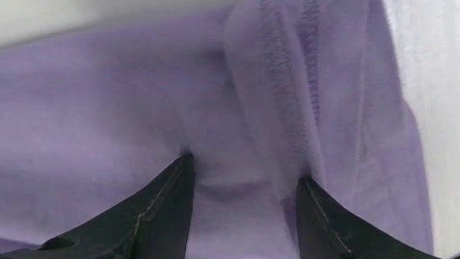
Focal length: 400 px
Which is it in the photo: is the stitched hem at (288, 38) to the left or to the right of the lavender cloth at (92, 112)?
right
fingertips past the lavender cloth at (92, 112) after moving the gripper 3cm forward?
yes
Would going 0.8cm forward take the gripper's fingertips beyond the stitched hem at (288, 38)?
no
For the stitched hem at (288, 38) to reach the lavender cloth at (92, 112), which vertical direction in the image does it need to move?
down
